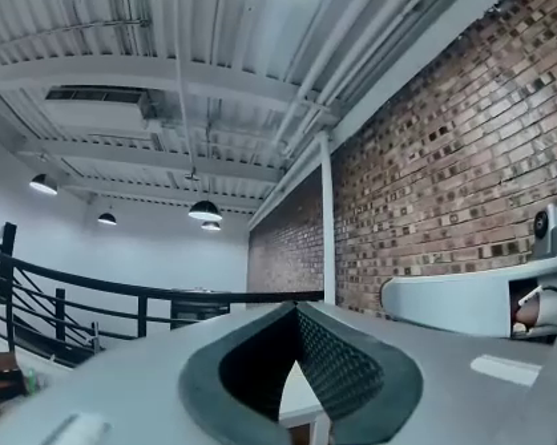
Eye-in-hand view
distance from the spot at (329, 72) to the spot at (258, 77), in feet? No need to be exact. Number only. 2
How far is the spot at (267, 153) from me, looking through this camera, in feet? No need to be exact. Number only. 11
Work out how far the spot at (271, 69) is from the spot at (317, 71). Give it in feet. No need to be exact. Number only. 2
